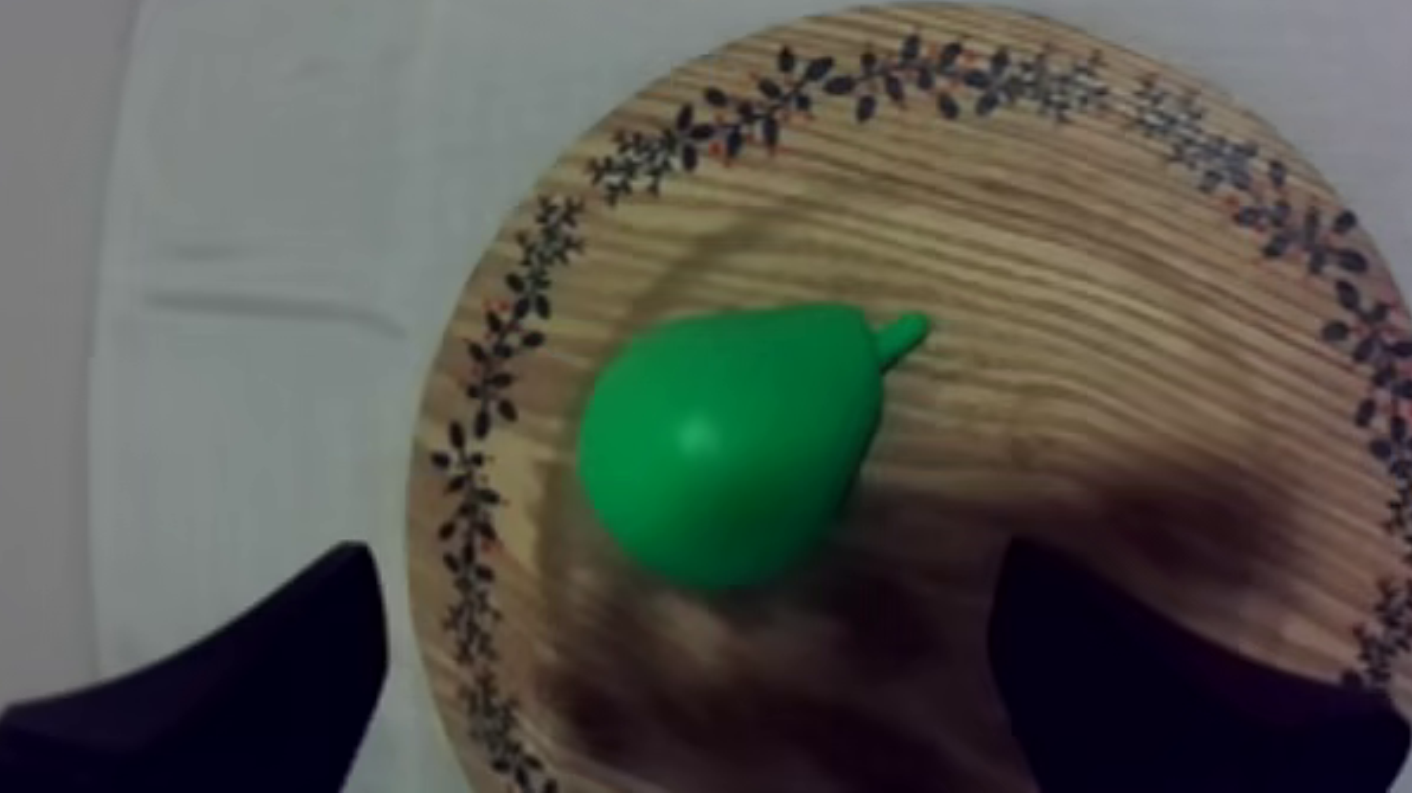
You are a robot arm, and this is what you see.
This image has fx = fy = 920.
The pear located at (728, 446): how wide?
=> 2.8in
Determine the distance from the wooden board located at (1131, 306) to the pear located at (728, 446).
=> 4.7in
Estimate the camera's range to the pear located at (728, 446).
=> 8.7in
